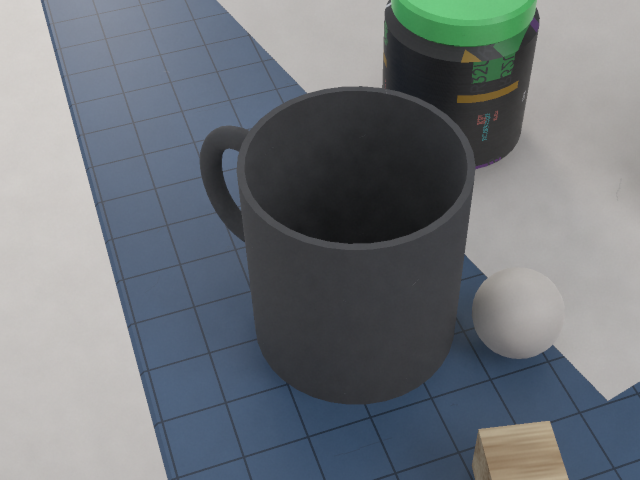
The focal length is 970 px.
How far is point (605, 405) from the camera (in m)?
0.415
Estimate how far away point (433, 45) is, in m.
0.456
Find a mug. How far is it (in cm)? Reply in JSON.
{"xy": [349, 194], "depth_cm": 44.8}
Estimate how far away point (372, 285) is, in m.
0.359
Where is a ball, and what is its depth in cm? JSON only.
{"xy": [518, 313], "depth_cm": 40.4}
